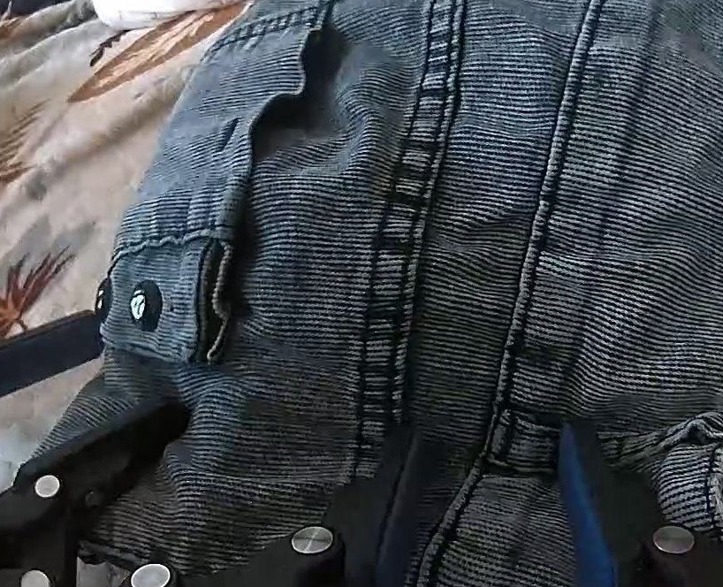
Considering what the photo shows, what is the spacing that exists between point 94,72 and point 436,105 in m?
0.440

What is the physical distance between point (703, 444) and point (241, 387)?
104 mm

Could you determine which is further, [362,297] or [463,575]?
[362,297]

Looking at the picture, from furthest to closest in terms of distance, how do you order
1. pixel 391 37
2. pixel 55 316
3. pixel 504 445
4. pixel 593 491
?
1. pixel 55 316
2. pixel 391 37
3. pixel 504 445
4. pixel 593 491

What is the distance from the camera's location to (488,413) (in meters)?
0.113

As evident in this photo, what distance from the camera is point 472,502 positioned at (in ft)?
0.343

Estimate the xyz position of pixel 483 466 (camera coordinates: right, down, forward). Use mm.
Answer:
(25, 37, 111)

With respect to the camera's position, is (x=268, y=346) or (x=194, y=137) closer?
(x=268, y=346)

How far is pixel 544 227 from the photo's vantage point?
0.365ft

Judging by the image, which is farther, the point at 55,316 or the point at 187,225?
the point at 55,316

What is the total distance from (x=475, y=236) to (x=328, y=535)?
0.070 meters

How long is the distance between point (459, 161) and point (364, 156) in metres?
0.022

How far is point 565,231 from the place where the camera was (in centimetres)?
11.0

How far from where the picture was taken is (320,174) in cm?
12.7

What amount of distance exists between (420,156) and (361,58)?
0.128 feet

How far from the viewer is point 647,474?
0.291 feet

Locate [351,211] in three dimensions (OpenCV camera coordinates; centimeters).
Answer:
(-0.3, -1.8, 12.3)

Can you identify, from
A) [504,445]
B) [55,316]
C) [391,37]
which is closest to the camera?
[504,445]

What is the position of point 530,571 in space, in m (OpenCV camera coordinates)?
(0.030, 0.054, 0.090)

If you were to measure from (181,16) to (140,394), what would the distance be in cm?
40.3

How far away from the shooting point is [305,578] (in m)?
0.070

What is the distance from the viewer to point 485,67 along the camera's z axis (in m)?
0.122

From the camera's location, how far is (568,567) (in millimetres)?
88
